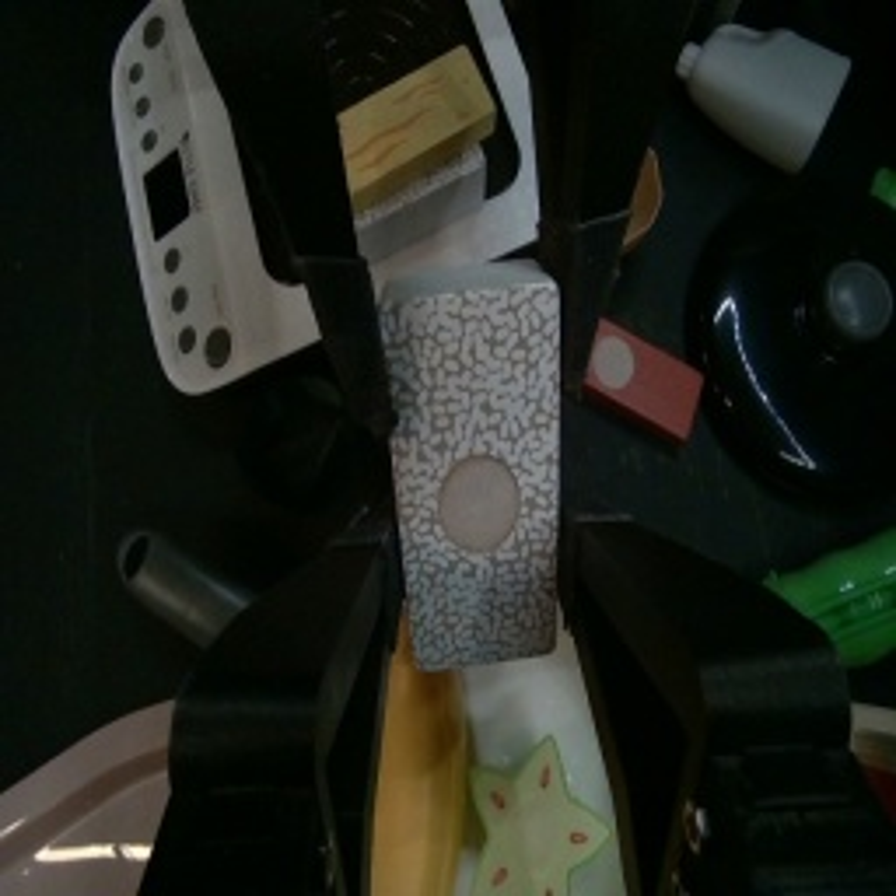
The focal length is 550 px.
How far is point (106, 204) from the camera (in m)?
0.27
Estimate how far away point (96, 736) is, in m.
0.21
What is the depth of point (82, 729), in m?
0.22
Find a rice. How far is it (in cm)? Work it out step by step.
Location: (474, 491)
Endpoints: (393, 467), (558, 467)
Apparent size = 558 - 393 = 165 px
Physical size: about 3.6 cm
Distance from the camera = focal length * physical size / apparent size = 550 * 3.6 / 165 = 12.0 cm
